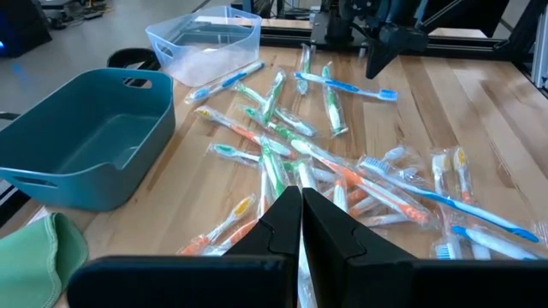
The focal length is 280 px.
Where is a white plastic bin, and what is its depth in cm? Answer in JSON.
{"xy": [193, 54], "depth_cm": 48.2}
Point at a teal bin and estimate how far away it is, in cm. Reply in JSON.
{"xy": [84, 144], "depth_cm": 39.8}
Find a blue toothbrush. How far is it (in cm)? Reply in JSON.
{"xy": [387, 94], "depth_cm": 47.8}
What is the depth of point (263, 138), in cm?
39.5
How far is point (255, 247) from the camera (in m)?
0.062
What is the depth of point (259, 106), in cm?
46.8
